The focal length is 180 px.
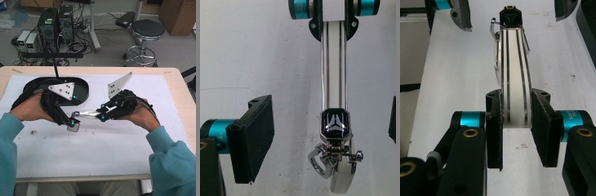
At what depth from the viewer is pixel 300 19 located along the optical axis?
0.353 m

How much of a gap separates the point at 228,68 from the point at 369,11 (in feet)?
0.904

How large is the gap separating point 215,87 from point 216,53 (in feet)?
0.247

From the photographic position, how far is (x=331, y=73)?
0.375ft

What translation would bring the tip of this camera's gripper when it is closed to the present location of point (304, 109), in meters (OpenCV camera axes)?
(-0.009, 0.011, 0.162)

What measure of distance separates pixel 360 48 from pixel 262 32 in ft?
0.627

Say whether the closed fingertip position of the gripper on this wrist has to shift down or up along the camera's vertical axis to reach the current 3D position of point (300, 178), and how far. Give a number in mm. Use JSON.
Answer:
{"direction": "down", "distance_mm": 99}

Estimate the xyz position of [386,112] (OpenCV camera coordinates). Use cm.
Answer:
(13.1, 2.1, 25.1)

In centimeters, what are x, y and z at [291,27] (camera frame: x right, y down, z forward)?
(-1.1, -13.8, 34.9)

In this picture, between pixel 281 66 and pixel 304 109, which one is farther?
pixel 281 66

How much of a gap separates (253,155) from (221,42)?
33.4 cm

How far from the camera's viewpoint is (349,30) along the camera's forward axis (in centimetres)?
12.5

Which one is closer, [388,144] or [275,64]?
[388,144]

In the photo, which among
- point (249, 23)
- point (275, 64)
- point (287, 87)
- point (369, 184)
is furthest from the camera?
point (249, 23)

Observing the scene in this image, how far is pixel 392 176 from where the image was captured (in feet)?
0.712

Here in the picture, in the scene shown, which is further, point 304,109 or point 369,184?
point 304,109

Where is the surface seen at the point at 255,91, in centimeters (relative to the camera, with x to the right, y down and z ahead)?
(-7.0, -1.2, 30.2)

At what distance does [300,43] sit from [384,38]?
0.153 meters

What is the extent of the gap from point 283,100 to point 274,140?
65mm

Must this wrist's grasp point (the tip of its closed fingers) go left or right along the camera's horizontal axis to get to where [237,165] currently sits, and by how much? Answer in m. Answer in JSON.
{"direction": "left", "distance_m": 0.046}

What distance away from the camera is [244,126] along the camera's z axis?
0.076m

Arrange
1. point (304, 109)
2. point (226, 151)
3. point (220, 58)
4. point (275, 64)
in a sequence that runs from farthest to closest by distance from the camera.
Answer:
1. point (220, 58)
2. point (275, 64)
3. point (304, 109)
4. point (226, 151)

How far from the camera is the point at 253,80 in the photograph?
0.312m

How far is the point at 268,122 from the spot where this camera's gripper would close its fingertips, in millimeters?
39

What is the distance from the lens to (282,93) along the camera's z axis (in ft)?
0.958

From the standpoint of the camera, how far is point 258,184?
24.2cm

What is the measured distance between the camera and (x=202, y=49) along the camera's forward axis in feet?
1.180
